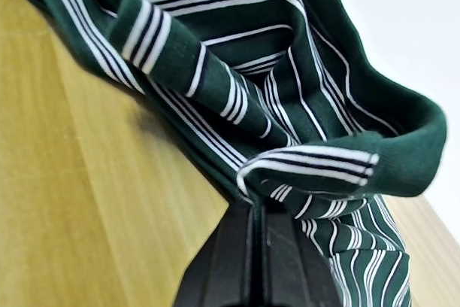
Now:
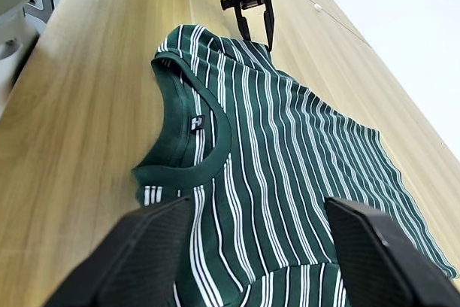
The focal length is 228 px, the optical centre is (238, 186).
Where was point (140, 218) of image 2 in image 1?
on the gripper
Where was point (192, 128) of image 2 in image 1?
out of view
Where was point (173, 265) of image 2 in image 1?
on the gripper
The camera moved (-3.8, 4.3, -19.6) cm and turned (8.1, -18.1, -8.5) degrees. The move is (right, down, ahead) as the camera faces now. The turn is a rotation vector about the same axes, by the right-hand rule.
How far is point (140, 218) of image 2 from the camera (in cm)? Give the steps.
In image 1: it moves with the camera, so can't triangulate
Depth ≈ 6.9 cm
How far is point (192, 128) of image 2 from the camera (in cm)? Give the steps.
In image 1: out of view, so can't triangulate
Depth ≈ 21.3 cm
